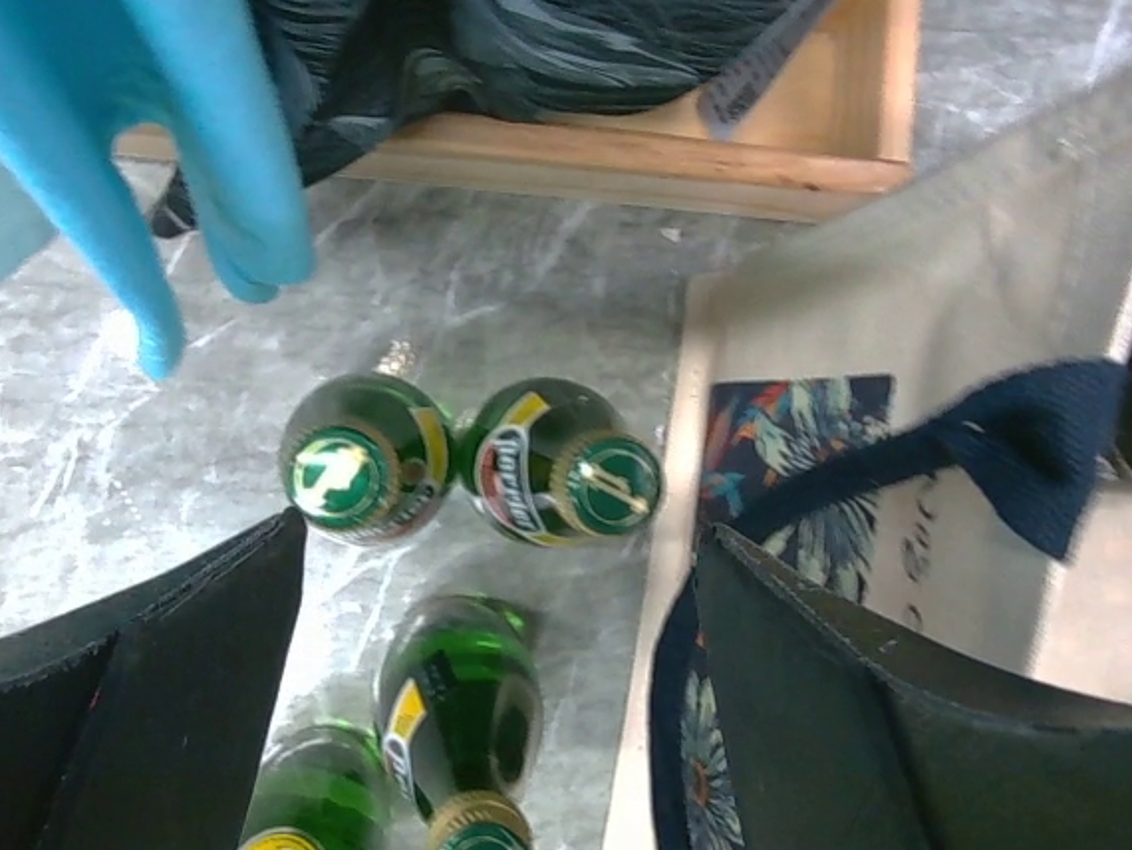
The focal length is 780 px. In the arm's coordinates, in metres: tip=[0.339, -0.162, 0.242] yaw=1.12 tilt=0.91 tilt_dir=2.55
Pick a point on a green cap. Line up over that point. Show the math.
Green cap: pixel (481, 837)
Going straight down, the gripper lands at: (451, 499)
Gap right in the picture ≈ 0.003 m
Gap up in the picture ≈ -0.081 m
Picture right, in the arm's axes = (cos(yaw), sin(yaw)) = (cos(1.12), sin(1.12)) = (0.436, 0.900)
Picture up, in the arm's axes = (-sin(yaw), cos(yaw)) = (-0.900, 0.436)
Move = gap right × picture right + gap up × picture up = 0.003 × (0.436, 0.900) + (-0.081) × (-0.900, 0.436) = (0.074, -0.033) m
New position = tip + move = (0.339, -0.162) + (0.074, -0.033) = (0.413, -0.195) m
Length of the move = √(0.074² + (-0.033)²) = 0.081 m
Lined up already (within 0.02 m)? 0.081 ≥ 0.02, so no
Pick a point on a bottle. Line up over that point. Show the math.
Bottle: pixel (459, 694)
Going straight down, the gripper lands at: (451, 499)
Gap right in the picture ≈ 0.003 m
Gap up in the picture ≈ -0.065 m
Picture right, in the arm's axes = (cos(yaw), sin(yaw)) = (cos(1.12), sin(1.12)) = (0.436, 0.900)
Picture up, in the arm's axes = (-sin(yaw), cos(yaw)) = (-0.900, 0.436)
Move = gap right × picture right + gap up × picture up = 0.003 × (0.436, 0.900) + (-0.065) × (-0.900, 0.436) = (0.060, -0.026) m
New position = tip + move = (0.339, -0.162) + (0.060, -0.026) = (0.399, -0.188) m
Length of the move = √(0.060² + (-0.026)²) = 0.065 m
Lined up already (within 0.02 m)? 0.065 ≥ 0.02, so no
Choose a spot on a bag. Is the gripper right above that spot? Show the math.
Bag: pixel (910, 386)
Going straight down, the gripper lands at: (451, 499)
Gap right in the picture ≈ 0.132 m
Gap up in the picture ≈ 0.037 m
Picture right, in the arm's axes = (cos(yaw), sin(yaw)) = (cos(1.12), sin(1.12)) = (0.436, 0.900)
Picture up, in the arm's axes = (-sin(yaw), cos(yaw)) = (-0.900, 0.436)
Move = gap right × picture right + gap up × picture up = 0.132 × (0.436, 0.900) + 0.037 × (-0.900, 0.436) = (0.024, 0.135) m
New position = tip + move = (0.339, -0.162) + (0.024, 0.135) = (0.363, -0.027) m
Length of the move = √(0.024² + 0.135²) = 0.137 m
Lined up (within 0.02 m)? 0.137 ≥ 0.02, so no
